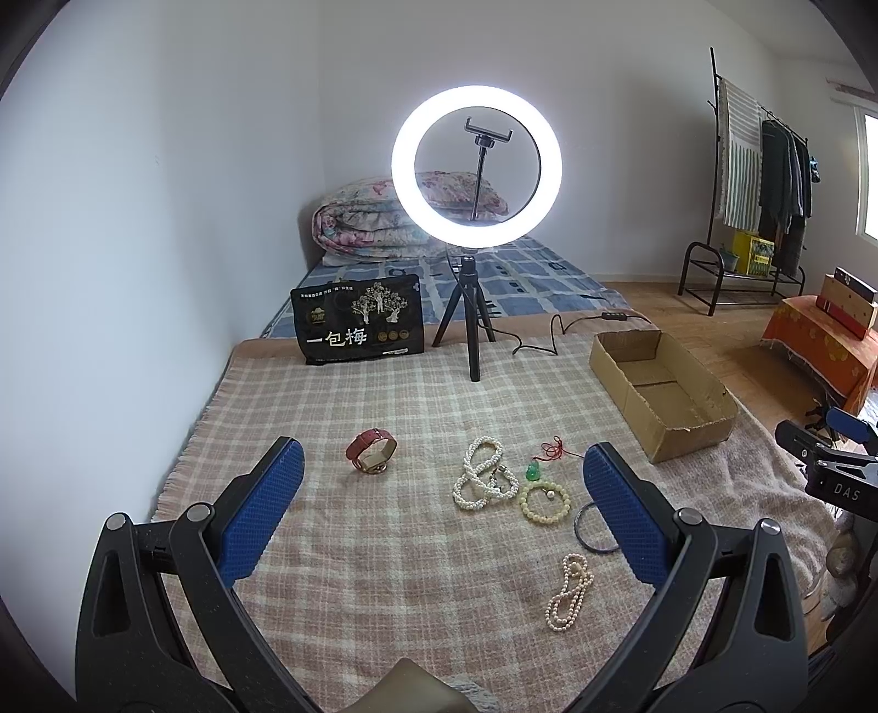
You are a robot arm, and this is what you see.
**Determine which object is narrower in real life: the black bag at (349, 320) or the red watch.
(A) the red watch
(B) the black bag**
(A) the red watch

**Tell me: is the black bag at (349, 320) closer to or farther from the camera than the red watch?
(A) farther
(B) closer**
(A) farther

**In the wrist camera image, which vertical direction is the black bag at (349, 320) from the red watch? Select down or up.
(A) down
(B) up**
(B) up

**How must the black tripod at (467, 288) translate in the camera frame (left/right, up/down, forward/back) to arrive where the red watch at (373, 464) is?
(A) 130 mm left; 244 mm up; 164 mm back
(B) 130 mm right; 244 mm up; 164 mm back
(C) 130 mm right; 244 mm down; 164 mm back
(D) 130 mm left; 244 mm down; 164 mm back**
(D) 130 mm left; 244 mm down; 164 mm back

